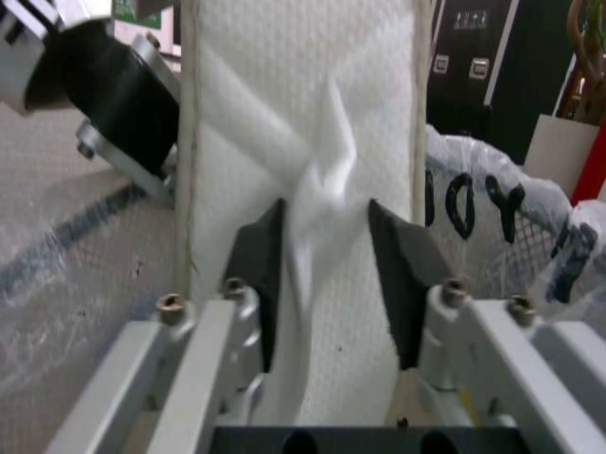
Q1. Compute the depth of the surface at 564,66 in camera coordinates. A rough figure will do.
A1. around 2.3m

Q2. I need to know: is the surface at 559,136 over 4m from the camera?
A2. no

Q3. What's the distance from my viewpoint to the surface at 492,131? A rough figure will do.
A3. around 2.3m

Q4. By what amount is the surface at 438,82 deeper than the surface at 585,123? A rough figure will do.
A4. around 1.1m

